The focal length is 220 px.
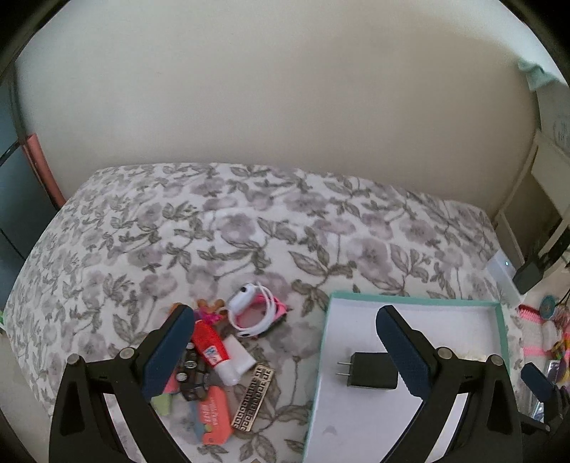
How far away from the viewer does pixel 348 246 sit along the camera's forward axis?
0.31 metres

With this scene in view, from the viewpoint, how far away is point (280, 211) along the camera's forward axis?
1.222 ft

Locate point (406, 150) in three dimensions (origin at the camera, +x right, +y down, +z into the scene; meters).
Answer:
(0.266, -0.205, 0.389)

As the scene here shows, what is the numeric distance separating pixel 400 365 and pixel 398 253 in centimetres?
25.7

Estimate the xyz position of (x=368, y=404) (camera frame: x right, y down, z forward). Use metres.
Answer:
(0.093, 0.176, 0.182)

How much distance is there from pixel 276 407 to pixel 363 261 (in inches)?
8.90

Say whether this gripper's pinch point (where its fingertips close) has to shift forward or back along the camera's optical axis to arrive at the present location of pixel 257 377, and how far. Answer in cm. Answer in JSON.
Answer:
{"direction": "forward", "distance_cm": 6.9}

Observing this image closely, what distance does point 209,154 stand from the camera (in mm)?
505

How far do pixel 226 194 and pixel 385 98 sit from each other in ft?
1.23

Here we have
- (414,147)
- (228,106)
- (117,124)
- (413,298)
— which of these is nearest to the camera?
(413,298)

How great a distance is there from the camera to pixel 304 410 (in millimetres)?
186

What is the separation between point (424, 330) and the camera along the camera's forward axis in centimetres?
22.7

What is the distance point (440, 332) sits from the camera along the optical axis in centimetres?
22.2

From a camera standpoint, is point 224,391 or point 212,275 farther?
point 212,275

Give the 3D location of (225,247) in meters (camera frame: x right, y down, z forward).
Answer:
(-0.089, 0.004, 0.326)

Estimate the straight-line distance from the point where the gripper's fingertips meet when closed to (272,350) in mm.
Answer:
135

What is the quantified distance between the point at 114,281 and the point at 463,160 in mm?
750

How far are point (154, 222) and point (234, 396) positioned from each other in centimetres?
33.8

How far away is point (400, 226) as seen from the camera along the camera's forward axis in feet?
1.13

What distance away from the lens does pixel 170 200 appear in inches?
16.19

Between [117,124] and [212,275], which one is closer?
[212,275]

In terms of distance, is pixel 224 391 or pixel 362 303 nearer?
pixel 224 391

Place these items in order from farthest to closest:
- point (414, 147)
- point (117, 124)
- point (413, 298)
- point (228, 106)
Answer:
point (117, 124), point (228, 106), point (414, 147), point (413, 298)

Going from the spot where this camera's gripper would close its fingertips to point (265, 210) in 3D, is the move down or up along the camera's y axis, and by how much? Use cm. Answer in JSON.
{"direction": "up", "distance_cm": 9.4}

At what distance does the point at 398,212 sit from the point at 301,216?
18.5 cm

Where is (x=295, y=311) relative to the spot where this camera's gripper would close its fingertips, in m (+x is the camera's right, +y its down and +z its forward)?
(0.014, 0.048, 0.132)

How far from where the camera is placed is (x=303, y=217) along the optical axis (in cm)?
36.0
